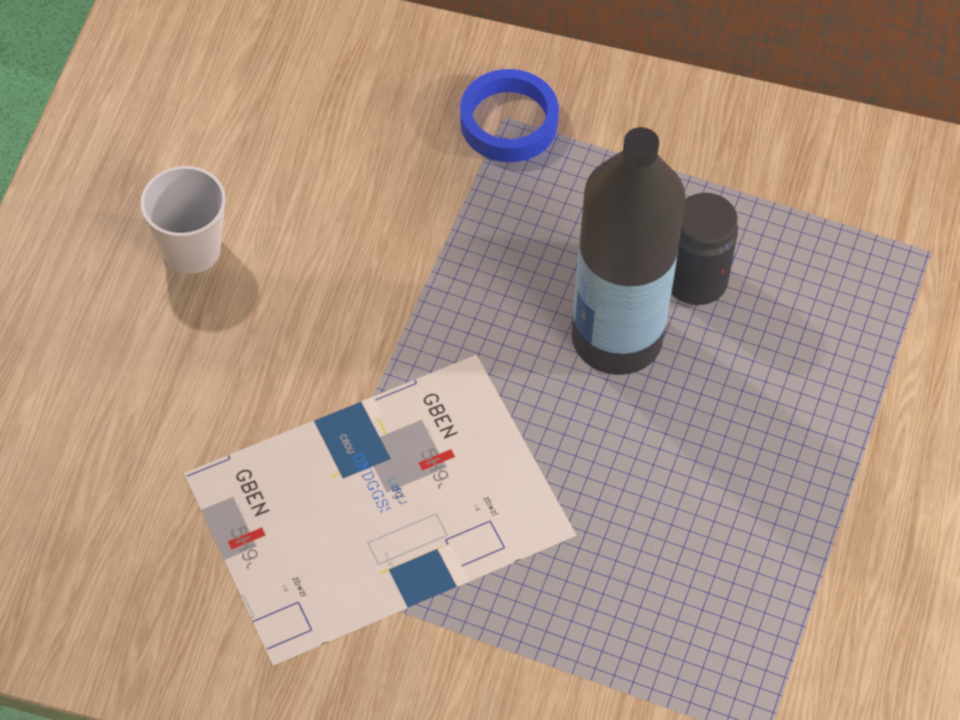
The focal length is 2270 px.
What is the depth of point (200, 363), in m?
2.136
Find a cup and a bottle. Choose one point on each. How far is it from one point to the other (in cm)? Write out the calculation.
Cup: at (185, 216), depth ~ 219.9 cm
Bottle: at (627, 257), depth ~ 196.2 cm
Difference across the image ~ 41.6 cm
Depth difference = 219.9 - 196.2 = 23.7 cm
Distance = sqrt(difference across the image**2 + depth difference**2) = sqrt(41.6**2 + 23.7**2) = 47.9 cm
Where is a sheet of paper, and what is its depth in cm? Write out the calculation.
Location: (377, 508)
Edges: (229, 568), (524, 442)
Span in pixels = sqrt((524 - 229)**2 + (568 - 442)**2) = 321 px
True span ~ 29.5 cm
Distance = focal length * true span / span in pixels = 2270 * 29.5 / 321 = 208.6 cm
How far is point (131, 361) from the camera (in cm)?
213.6
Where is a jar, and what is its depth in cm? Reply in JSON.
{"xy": [705, 249], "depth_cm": 209.0}
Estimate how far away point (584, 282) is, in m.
2.038
